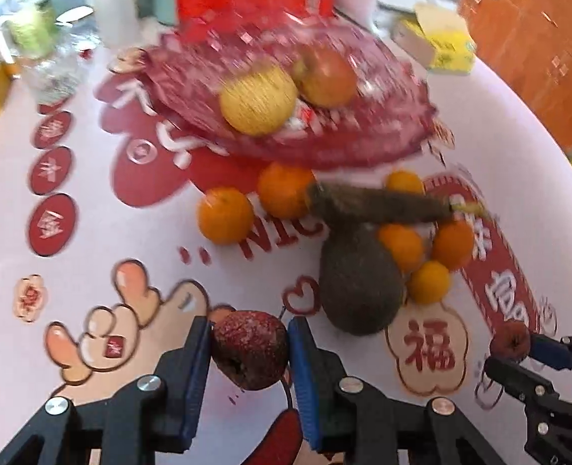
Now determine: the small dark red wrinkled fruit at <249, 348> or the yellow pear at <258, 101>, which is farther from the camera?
The yellow pear is the more distant one.
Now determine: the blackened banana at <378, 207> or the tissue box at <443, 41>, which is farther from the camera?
The tissue box is the more distant one.
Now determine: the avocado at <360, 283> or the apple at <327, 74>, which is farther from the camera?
The apple is the more distant one.
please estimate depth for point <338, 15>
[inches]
Maybe 19.2 inches.
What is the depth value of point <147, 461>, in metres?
It's about 0.045 metres away.
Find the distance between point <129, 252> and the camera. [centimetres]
Somewhere near 21.0 centimetres.
